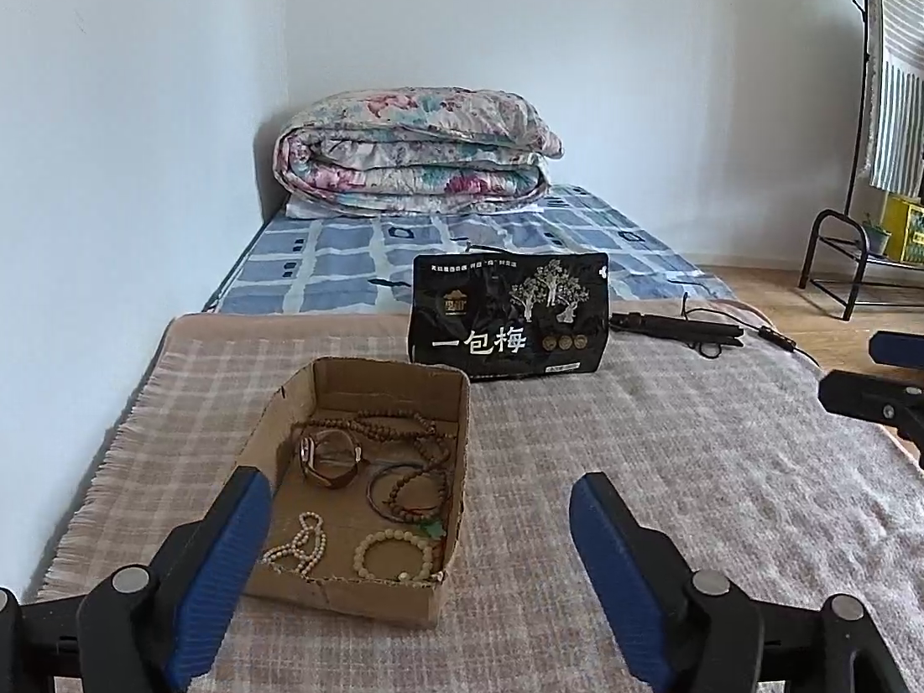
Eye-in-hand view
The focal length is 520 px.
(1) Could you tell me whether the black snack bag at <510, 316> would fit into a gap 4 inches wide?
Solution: no
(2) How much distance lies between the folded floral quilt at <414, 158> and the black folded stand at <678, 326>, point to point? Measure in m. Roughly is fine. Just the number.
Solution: 0.81
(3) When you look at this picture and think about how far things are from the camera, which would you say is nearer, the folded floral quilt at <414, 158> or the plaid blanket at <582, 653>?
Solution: plaid blanket
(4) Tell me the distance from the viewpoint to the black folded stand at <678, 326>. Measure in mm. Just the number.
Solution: 686
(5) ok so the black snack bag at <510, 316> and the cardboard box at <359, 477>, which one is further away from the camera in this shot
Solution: black snack bag
